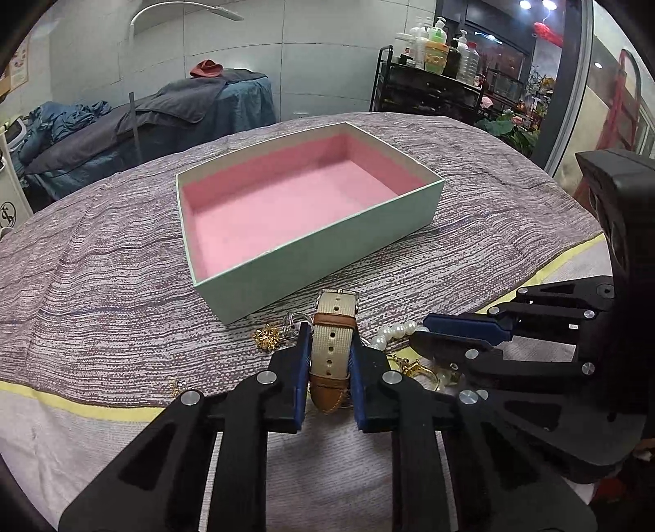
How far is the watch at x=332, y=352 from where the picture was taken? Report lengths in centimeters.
Around 10 cm.
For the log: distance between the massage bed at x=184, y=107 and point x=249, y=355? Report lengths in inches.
Around 31 in.
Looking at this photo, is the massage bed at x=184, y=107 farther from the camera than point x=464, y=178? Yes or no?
Yes.
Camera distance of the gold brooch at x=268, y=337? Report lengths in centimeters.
Around 15 cm.
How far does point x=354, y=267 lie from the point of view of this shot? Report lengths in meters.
Around 0.19 m.
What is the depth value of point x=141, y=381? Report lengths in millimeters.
Around 123 mm.
